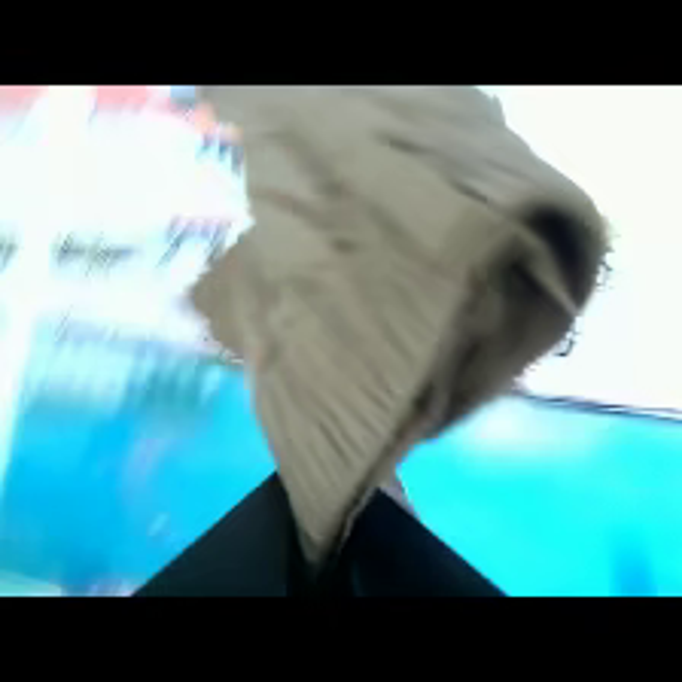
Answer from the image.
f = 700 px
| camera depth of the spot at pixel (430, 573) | 0.13 meters. |
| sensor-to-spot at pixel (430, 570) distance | 0.14 meters. |
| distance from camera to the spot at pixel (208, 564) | 0.13 meters. |
